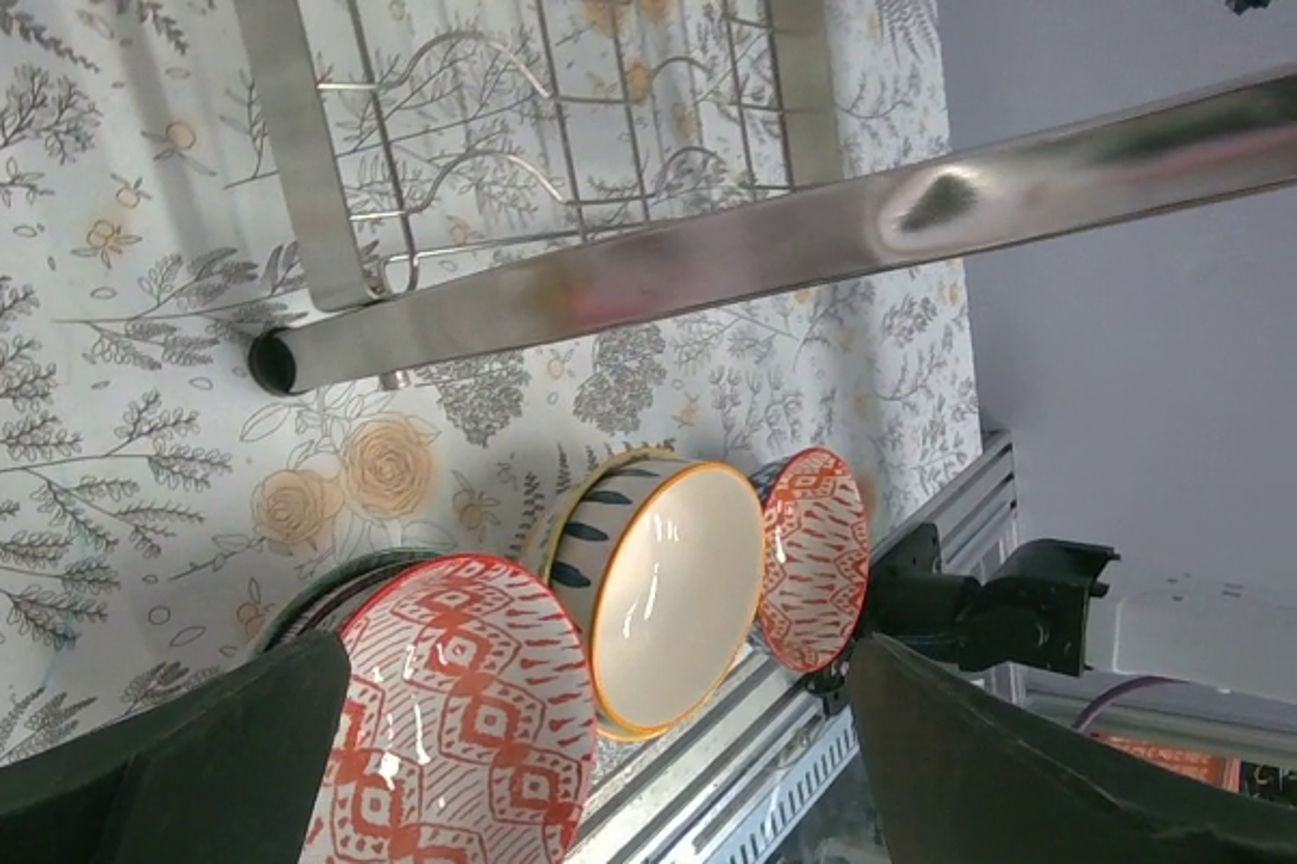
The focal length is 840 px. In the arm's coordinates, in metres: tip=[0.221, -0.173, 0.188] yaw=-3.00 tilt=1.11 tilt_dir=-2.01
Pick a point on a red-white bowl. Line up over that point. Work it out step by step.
Red-white bowl: pixel (442, 828)
Spot straight below the gripper: (191, 574)
Offset right in the image: about 0.059 m
Offset up in the image: about -0.086 m
Image right, in the arm's axes = (cos(yaw), sin(yaw)) = (cos(-3.00), sin(-3.00)) = (-0.990, -0.141)
Image up, in the arm's axes = (-sin(yaw), cos(yaw)) = (0.141, -0.990)
Move = offset right * image right + offset up * image up = 0.059 * (-0.990, -0.141) + (-0.086) * (0.141, -0.990) = (-0.071, 0.077) m
Target = tip + move = (0.221, -0.173) + (-0.071, 0.077) = (0.150, -0.096) m
Length of the move = sqrt((-0.071)^2 + 0.077^2) = 0.105 m
Lined up before moving (within 0.02 m)? 0.105 >= 0.02, so no
